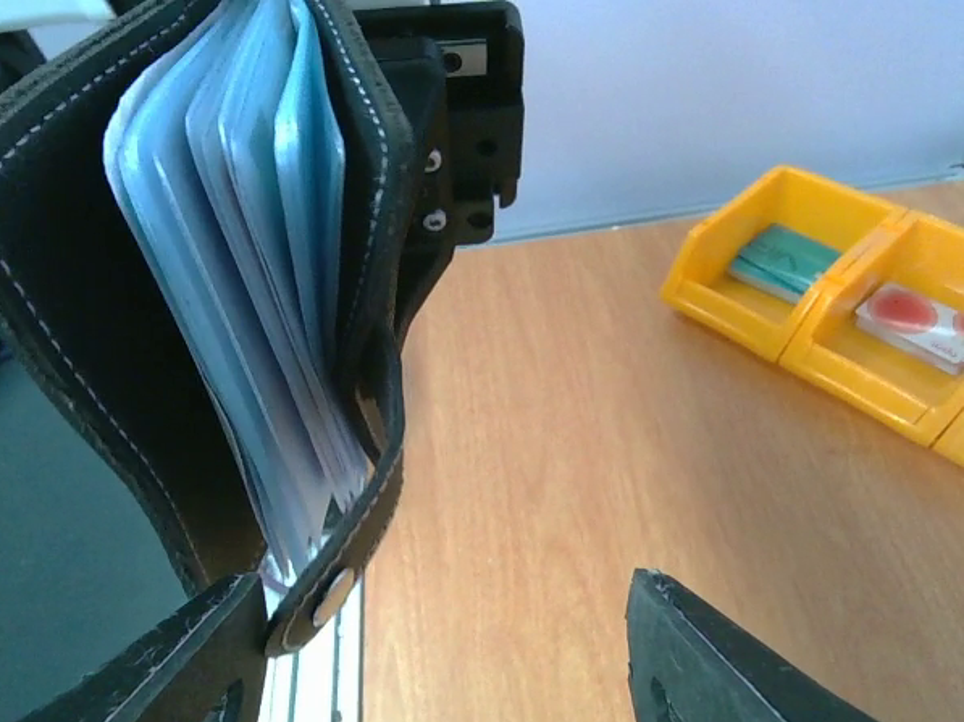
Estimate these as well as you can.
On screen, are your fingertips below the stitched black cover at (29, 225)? Yes.
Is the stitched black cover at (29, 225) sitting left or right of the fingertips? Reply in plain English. The lateral correction needed for the stitched black cover at (29, 225) is to the left.
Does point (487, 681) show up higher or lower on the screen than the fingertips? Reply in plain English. Point (487, 681) is lower in the photo.
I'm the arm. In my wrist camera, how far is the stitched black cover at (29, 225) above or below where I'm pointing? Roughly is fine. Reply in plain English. The gripper-frame vertical offset from the gripper line to the stitched black cover at (29, 225) comes out to 6 cm up.
